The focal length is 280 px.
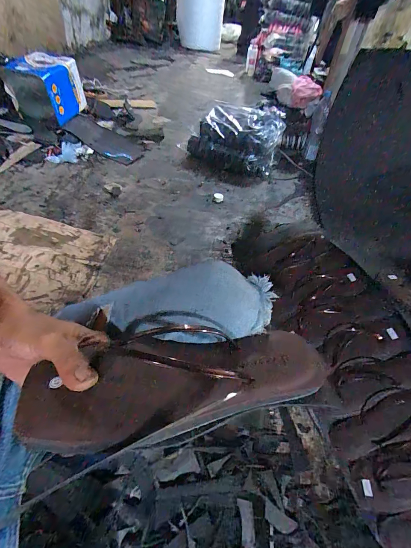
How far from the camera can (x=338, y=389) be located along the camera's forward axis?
2.042 feet

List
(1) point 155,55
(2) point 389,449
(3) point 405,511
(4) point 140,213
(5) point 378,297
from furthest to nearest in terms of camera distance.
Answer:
(1) point 155,55 > (4) point 140,213 > (5) point 378,297 > (2) point 389,449 > (3) point 405,511

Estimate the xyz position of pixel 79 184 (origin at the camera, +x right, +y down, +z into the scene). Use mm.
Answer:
(-514, -365, 1143)

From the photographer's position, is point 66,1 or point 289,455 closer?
point 289,455

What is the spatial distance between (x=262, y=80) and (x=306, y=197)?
1394 millimetres

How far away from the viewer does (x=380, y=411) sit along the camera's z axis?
0.570m

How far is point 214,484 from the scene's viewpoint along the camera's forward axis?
1.653 feet

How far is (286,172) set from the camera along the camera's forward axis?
1328 millimetres

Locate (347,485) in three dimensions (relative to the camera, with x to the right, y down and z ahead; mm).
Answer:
(267, 399, 526)

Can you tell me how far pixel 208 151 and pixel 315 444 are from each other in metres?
1.233

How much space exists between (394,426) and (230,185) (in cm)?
104.4

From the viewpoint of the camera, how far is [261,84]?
6.646 ft

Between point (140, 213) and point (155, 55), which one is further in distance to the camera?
point (155, 55)

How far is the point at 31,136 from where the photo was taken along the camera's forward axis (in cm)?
130.9

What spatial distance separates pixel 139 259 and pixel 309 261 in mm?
513

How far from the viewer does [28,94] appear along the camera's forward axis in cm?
129.6

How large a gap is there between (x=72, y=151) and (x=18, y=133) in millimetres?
275

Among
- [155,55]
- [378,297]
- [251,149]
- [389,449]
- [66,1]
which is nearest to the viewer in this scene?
[389,449]

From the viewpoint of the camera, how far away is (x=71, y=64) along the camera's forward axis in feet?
4.357

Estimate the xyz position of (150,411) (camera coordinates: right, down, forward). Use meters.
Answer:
(-0.049, 0.124, 0.253)

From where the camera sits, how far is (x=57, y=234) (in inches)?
36.22

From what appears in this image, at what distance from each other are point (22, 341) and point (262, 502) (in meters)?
0.499

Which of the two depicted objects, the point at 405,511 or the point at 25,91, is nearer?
the point at 405,511
